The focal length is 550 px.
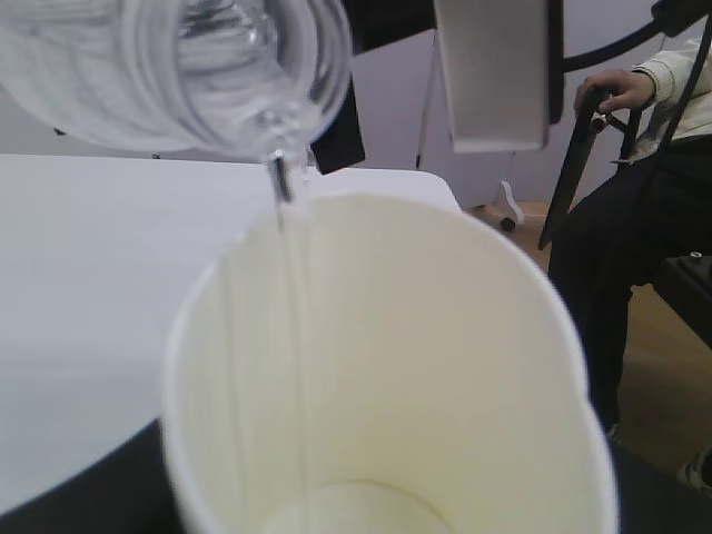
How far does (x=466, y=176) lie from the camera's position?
1644 millimetres

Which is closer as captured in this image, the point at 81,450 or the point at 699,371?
the point at 81,450

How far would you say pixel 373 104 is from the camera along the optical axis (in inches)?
57.98

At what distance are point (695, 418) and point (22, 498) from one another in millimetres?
1245

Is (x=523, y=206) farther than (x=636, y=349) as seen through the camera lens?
Yes

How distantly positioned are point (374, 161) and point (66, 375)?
53.19 inches

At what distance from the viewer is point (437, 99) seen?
58.71 inches

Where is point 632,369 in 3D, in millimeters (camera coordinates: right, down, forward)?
(616, 270, 1230)

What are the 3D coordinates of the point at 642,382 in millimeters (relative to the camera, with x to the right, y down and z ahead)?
(621, 289, 1197)

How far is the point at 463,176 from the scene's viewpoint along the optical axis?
5.388ft

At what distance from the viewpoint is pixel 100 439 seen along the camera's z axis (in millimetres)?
231

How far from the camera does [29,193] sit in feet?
1.354

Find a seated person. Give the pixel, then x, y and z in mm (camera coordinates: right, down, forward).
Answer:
(646, 223), at (399, -35, 757)

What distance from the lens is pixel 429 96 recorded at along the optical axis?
4.857 feet

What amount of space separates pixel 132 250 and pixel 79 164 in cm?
15.4

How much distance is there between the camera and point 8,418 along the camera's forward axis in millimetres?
236

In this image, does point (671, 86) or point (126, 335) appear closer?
point (126, 335)

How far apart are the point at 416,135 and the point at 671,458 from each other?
968 mm
